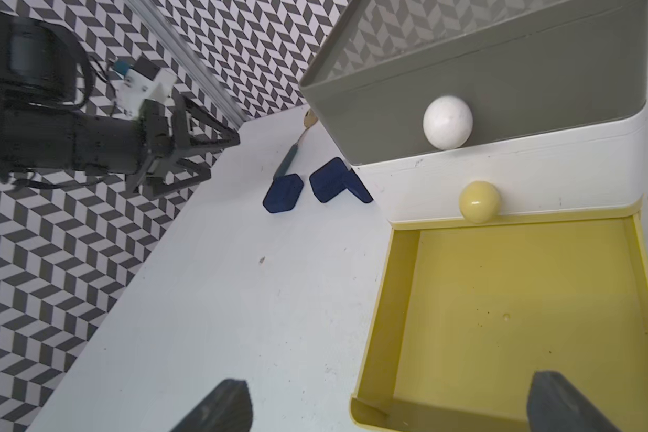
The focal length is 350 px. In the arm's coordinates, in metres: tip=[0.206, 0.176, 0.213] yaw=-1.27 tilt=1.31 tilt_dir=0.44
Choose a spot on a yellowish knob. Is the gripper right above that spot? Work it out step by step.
Yellowish knob: at (478, 196)
Going straight down, the gripper lands: below the picture
Offset right in the picture ~ 0.032 m
Offset up in the picture ~ 0.138 m
Picture right, in the arm's axes = (cos(yaw), sin(yaw)) = (cos(-1.27), sin(-1.27)) = (0.296, -0.955)
Picture up, in the arm's axes = (-sin(yaw), cos(yaw)) = (0.955, 0.296)
Move = offset right * picture right + offset up * picture up = 0.032 * (0.296, -0.955) + 0.138 * (0.955, 0.296) = (0.141, 0.010) m
Target = tip + move = (0.206, 0.176) + (0.141, 0.010) = (0.347, 0.186) m
Length of the move = sqrt(0.141**2 + 0.010**2) = 0.141 m
Lined up (within 0.02 m)? 0.141 >= 0.02, so no
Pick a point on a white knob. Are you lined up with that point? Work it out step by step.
White knob: at (447, 114)
Going straight down, the gripper lands: below the picture
Offset right in the picture ~ 0.032 m
Offset up in the picture ~ 0.134 m
Picture right, in the arm's axes = (cos(yaw), sin(yaw)) = (cos(-1.27), sin(-1.27)) = (0.296, -0.955)
Picture up, in the arm's axes = (-sin(yaw), cos(yaw)) = (0.955, 0.296)
Move = offset right * picture right + offset up * picture up = 0.032 * (0.296, -0.955) + 0.134 * (0.955, 0.296) = (0.137, 0.009) m
Target = tip + move = (0.206, 0.176) + (0.137, 0.009) = (0.343, 0.185) m
Length of the move = sqrt(0.137**2 + 0.009**2) = 0.137 m
Lined up (within 0.02 m)? 0.137 >= 0.02, so no
